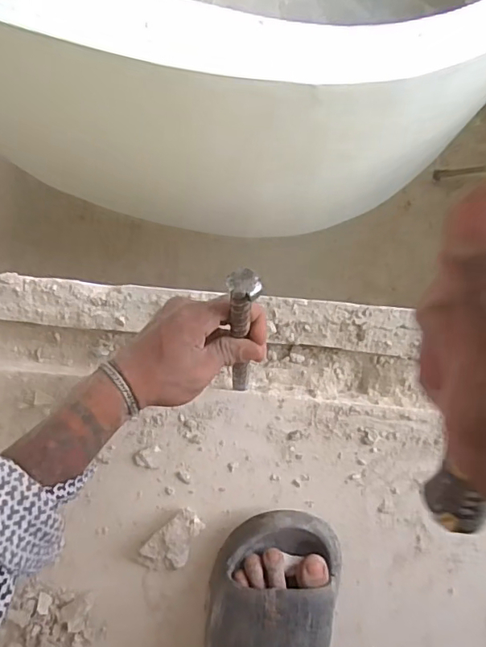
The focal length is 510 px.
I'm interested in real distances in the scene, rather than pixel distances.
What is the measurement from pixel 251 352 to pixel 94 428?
143 millimetres

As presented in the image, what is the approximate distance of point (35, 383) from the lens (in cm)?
51.7

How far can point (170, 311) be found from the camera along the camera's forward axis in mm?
410

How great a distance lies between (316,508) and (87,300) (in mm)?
329

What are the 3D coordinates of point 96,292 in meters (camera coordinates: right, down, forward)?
(-0.163, -0.033, 0.560)

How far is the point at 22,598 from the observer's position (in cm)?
50.3

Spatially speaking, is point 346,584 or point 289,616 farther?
point 346,584

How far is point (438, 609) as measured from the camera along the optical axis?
0.50m

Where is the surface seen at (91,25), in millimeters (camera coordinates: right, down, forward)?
(-275, -537, 938)

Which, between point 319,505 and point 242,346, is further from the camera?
point 319,505

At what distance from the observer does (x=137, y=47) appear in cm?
96.9

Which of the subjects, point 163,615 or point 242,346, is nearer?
point 242,346

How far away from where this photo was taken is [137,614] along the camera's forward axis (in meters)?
0.50

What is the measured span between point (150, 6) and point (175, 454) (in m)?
0.85

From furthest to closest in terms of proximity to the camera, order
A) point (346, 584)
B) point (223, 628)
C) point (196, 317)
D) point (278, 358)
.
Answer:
1. point (278, 358)
2. point (346, 584)
3. point (223, 628)
4. point (196, 317)

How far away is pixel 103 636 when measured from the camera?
50.3 cm

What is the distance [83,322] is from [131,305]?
0.06m

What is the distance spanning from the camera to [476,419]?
0.509ft

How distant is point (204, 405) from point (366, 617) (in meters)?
0.27

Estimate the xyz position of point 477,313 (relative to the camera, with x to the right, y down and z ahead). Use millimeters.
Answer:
(67, -3, 148)

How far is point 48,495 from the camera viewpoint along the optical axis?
0.35m

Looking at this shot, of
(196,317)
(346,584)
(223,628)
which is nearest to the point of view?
(196,317)

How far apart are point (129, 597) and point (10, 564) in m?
0.22
